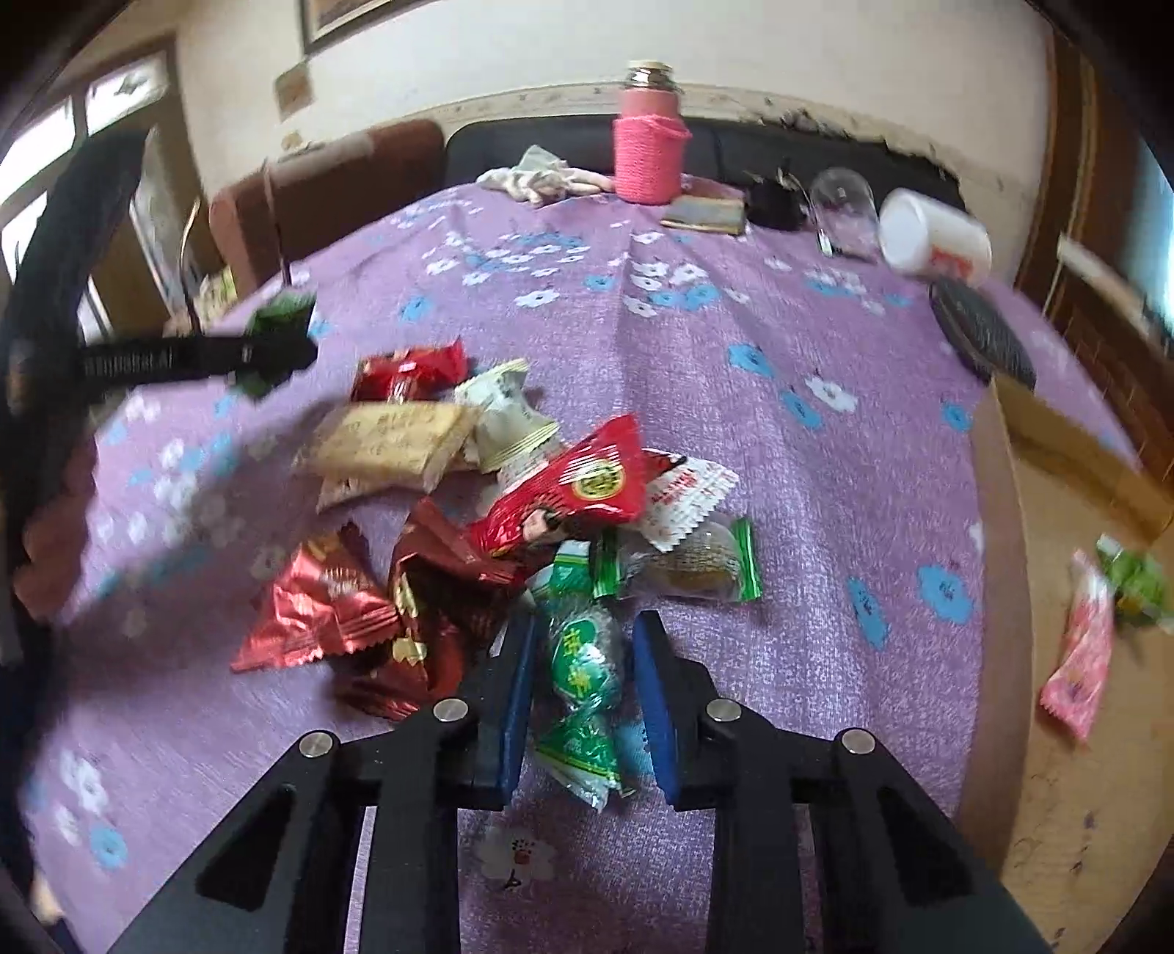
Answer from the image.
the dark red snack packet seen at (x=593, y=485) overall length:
51 mm.
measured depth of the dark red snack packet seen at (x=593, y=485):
123 mm.
